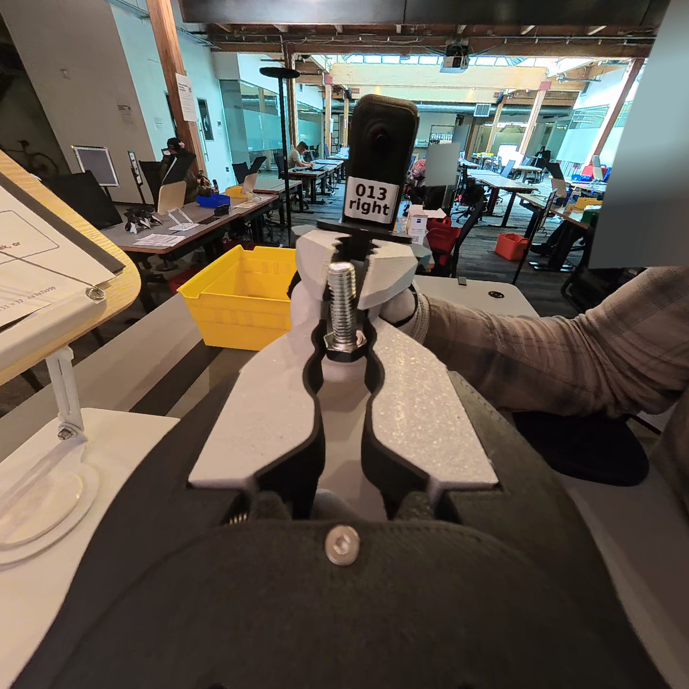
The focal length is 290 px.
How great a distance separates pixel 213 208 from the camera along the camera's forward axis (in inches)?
122.84

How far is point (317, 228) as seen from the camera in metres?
0.20

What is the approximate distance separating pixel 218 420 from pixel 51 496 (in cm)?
32.3

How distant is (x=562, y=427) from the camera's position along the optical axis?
337 mm

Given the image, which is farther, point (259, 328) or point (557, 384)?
point (259, 328)

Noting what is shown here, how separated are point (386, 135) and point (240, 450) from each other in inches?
8.52

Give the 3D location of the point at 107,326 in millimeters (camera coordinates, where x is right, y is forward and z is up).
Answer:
(-2056, 2508, 160)

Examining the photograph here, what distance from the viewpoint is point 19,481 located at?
0.912ft

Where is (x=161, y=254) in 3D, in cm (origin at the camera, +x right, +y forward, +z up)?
(-136.4, 215.3, 67.0)

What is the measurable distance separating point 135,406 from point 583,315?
55.6cm

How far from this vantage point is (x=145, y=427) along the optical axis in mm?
337

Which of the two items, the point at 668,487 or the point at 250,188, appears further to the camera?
the point at 250,188

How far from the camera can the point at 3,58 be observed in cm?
472.2

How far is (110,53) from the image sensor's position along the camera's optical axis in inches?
185.53

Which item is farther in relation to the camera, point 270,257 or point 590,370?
point 270,257

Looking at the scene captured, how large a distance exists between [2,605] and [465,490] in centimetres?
34.9

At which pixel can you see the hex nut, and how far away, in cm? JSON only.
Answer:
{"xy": [342, 343], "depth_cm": 10.7}

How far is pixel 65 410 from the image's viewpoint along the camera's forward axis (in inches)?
11.50
